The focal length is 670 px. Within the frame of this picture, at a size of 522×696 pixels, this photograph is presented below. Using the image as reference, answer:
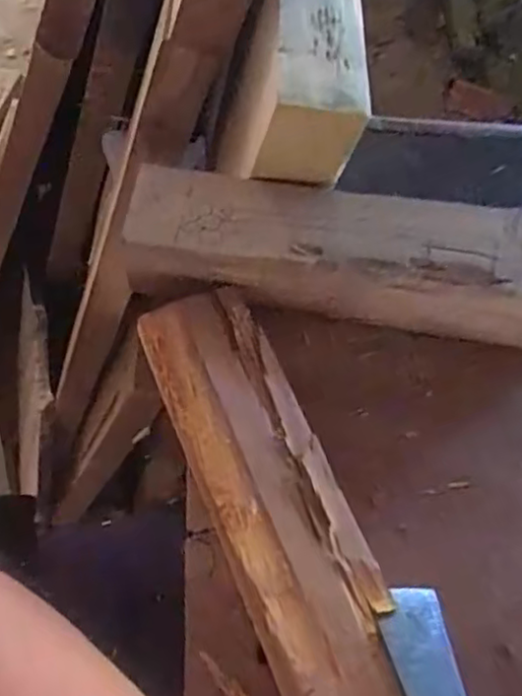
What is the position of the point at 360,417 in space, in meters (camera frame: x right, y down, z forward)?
(0.041, 0.028, 0.291)

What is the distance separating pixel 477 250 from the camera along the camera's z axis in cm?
28.1

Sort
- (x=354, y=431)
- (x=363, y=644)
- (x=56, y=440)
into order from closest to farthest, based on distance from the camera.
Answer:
(x=363, y=644)
(x=354, y=431)
(x=56, y=440)

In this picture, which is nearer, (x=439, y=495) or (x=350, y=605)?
(x=350, y=605)

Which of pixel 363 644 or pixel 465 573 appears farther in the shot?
pixel 465 573

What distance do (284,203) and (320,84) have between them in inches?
1.96

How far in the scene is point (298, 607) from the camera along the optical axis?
0.23 metres

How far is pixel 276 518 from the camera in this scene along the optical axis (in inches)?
9.68

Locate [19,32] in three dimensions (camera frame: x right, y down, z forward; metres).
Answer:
(-0.533, -0.700, 1.393)

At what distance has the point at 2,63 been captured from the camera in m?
1.32

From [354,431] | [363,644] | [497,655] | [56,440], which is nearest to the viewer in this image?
[363,644]

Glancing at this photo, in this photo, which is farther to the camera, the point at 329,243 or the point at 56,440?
the point at 56,440

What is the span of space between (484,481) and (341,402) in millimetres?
62

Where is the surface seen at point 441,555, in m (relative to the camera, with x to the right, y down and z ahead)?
(0.067, 0.077, 0.272)

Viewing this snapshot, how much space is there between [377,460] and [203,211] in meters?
0.12

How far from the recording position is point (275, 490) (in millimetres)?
251

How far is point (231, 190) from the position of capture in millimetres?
281

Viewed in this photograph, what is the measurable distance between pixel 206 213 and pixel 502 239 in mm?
121

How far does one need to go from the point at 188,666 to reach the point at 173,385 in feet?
0.33

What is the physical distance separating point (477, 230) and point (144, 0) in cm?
34.9

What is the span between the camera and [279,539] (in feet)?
0.80

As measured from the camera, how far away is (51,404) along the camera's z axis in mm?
768

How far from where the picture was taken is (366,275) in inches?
10.88
